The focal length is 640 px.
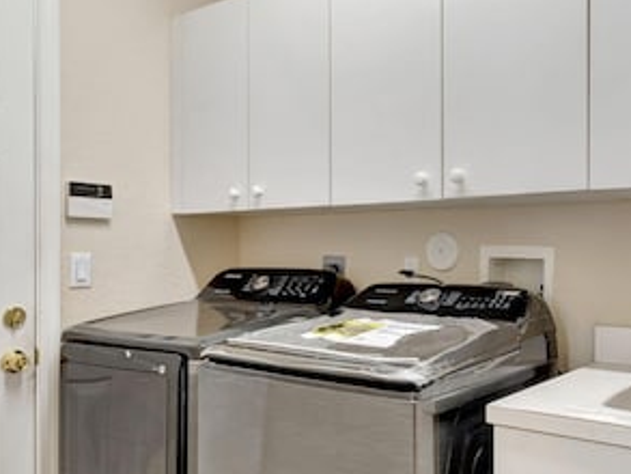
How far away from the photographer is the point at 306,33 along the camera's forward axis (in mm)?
2146

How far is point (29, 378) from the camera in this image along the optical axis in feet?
7.54

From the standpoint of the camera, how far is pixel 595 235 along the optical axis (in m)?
1.77

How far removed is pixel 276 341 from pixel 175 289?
109cm

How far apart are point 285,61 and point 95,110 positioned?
28.1 inches

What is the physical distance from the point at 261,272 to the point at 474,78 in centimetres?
122

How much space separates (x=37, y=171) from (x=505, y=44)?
1571mm

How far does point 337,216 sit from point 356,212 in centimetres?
12

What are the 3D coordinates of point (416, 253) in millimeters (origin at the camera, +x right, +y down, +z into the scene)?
(361, 57, 2222)

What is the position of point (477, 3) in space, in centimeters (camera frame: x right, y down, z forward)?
(44, -63, 167)

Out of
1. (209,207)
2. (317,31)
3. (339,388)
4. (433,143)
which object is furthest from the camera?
(209,207)

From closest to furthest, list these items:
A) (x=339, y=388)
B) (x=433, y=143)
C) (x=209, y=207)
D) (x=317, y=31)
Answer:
(x=339, y=388), (x=433, y=143), (x=317, y=31), (x=209, y=207)

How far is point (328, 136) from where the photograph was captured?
2.07 metres

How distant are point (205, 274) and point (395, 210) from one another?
0.94 m

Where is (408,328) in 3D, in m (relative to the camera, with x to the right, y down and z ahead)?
(0.25, 0.25, 1.70)

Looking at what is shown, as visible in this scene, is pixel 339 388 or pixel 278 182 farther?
pixel 278 182

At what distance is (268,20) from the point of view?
2278 mm

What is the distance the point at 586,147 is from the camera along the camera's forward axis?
4.79 feet

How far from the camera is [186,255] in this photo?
2.72m

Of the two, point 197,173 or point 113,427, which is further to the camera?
point 197,173

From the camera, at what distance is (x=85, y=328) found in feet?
7.43

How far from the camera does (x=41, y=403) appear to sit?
2.31 m

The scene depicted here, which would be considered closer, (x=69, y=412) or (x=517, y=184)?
(x=517, y=184)
